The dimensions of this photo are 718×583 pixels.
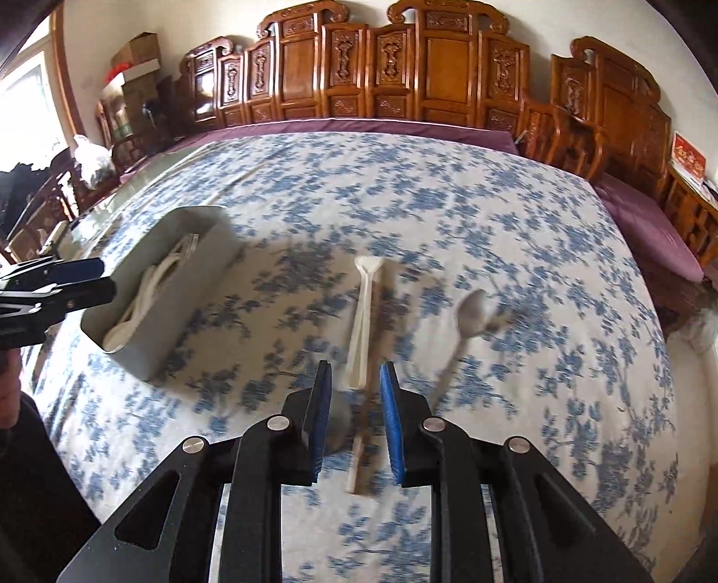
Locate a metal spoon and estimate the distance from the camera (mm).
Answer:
(468,318), 231 mm

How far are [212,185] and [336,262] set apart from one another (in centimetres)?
36.6

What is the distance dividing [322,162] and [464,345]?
1.349ft

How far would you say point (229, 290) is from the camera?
274mm

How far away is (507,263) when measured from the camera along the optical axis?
0.276 metres

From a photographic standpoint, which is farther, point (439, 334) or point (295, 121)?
point (295, 121)

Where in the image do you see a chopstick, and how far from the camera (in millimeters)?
[359,454], 166 millimeters

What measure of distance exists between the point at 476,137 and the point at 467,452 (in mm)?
1092

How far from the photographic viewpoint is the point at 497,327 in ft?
0.737

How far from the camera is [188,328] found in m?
0.244

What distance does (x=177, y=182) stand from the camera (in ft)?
1.711

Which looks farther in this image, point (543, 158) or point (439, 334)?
point (543, 158)

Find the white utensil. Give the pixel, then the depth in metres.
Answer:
(364, 323), 0.237 metres

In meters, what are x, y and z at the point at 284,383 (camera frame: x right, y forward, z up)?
(-0.058, 0.204, -0.071)

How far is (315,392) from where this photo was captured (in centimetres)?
9.4

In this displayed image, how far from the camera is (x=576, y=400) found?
169 millimetres

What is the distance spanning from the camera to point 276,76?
1.086 meters

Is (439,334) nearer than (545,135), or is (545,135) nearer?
(439,334)

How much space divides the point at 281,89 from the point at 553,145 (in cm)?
126.9

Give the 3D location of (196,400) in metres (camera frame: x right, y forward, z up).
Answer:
(-0.136, 0.194, -0.090)
